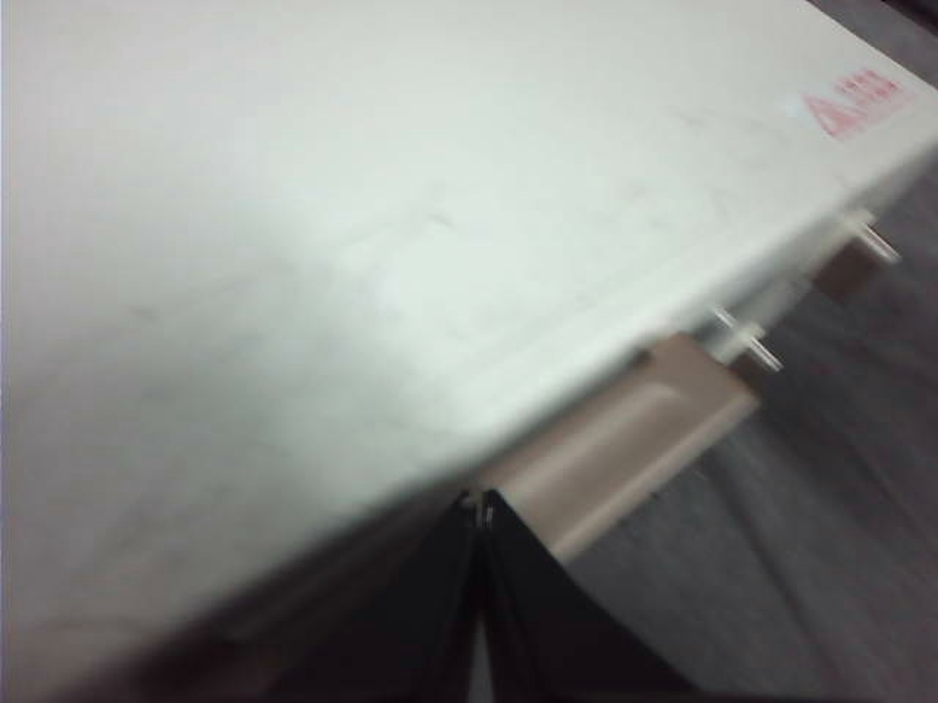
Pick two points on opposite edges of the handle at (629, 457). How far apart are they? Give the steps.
True size ≈ 2.4 cm
Edge pixels: (586, 404), (655, 490)
Size in pixels = √((655 - 586)² + (490 - 404)²) = 110 px
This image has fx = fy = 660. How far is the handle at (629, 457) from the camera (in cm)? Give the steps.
Depth = focal length × true size / size in pixels = 660 × 2.4 / 110 = 14.4 cm
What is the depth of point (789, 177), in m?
0.183
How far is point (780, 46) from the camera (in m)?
0.218
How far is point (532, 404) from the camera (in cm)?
13.2
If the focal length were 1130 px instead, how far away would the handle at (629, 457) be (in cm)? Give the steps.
Depth = focal length × true size / size in pixels = 1130 × 2.4 / 110 = 24.7 cm
